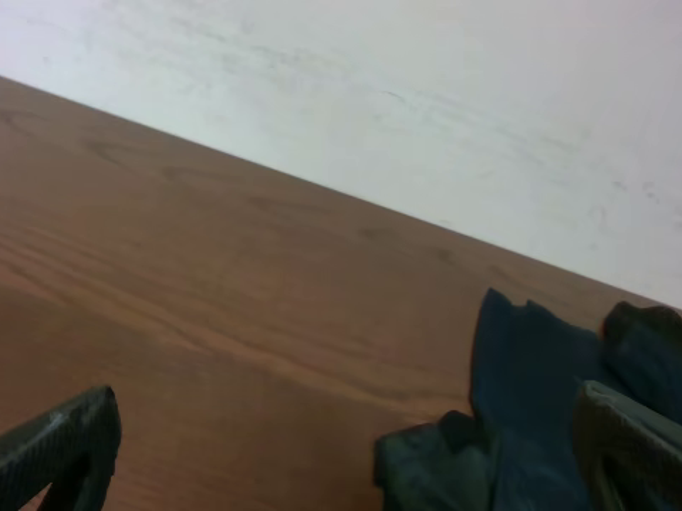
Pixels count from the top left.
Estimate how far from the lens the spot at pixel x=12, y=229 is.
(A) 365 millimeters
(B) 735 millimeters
A
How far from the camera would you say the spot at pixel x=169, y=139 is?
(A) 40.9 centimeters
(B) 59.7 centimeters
B
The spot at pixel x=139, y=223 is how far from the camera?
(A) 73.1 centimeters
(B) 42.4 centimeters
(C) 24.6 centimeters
B
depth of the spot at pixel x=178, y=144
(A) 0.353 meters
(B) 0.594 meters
B
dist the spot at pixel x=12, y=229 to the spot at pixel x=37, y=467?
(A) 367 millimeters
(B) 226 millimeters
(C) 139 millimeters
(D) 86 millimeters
A
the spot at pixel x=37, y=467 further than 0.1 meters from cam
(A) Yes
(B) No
B
